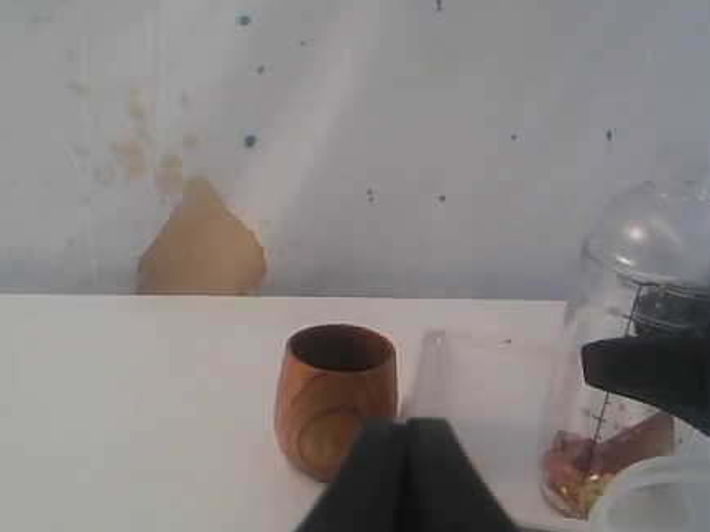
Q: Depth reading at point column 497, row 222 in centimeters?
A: Roughly 65.8 cm
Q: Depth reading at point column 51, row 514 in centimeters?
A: Roughly 38.4 cm
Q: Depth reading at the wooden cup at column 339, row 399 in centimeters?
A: Roughly 39.8 cm
